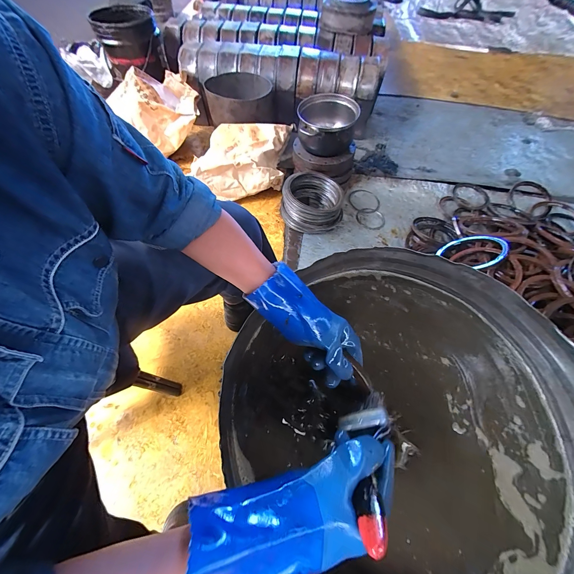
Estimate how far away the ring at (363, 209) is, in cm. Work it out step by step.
Opposite edges: (348, 201), (380, 201)
Real size ≈ 13.5 cm
Size in pixels = 380 − 348 = 32 px
Focal length ≈ 250 px
Distance from the camera = focal length × real size / size in pixels = 250 × 13.5 / 32 = 105.5 cm
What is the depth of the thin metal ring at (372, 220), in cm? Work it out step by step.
Opposite edges: (355, 218), (385, 218)
Real size ≈ 12.1 cm
Size in pixels = 385 − 355 = 30 px
Distance from the camera = focal length × real size / size in pixels = 250 × 12.1 / 30 = 100.8 cm
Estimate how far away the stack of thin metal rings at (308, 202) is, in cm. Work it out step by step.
Opposite edges: (280, 203), (343, 202)
Real size ≈ 24.6 cm
Size in pixels = √((343 − 280)² + (203 − 202)²) = 63 px
Distance from the camera = focal length × real size / size in pixels = 250 × 24.6 / 63 = 97.6 cm
